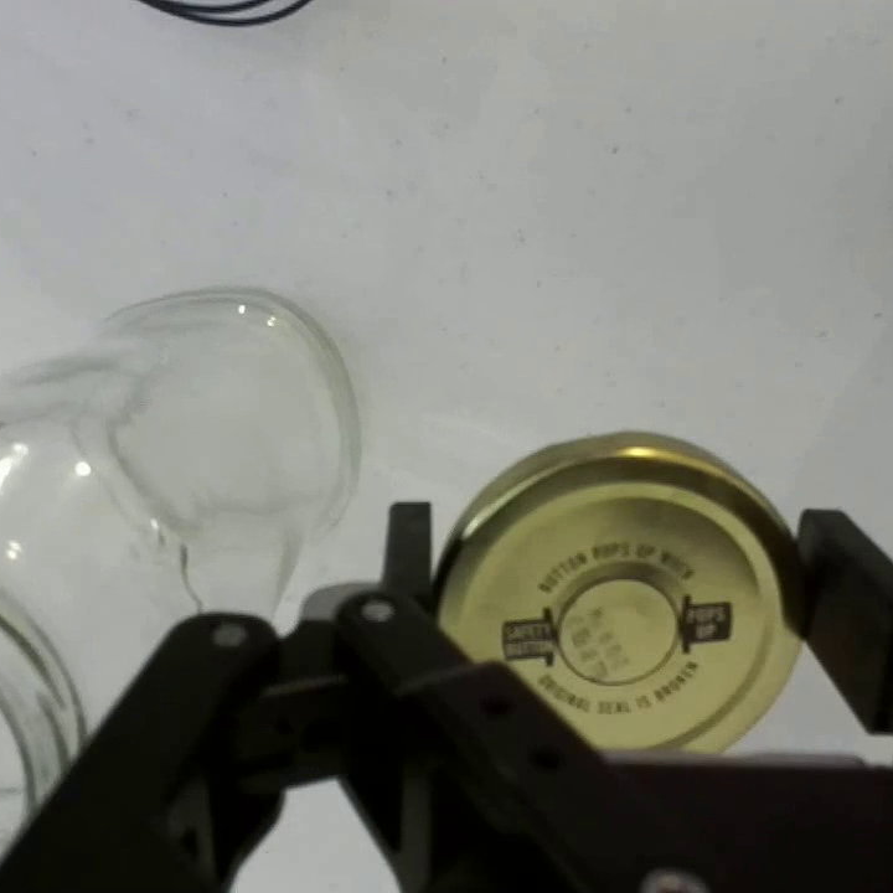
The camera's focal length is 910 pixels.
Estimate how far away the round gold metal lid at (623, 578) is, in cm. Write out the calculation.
True size ≈ 6.5 cm
Edge pixels: (490, 482), (780, 691)
Apparent size = √((780 − 490)² + (691 − 482)²) = 357 px
Distance from the camera = focal length × true size / apparent size = 910 × 6.5 / 357 = 16.6 cm
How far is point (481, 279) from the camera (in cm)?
27.4
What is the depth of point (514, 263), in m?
0.27
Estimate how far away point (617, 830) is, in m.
0.07
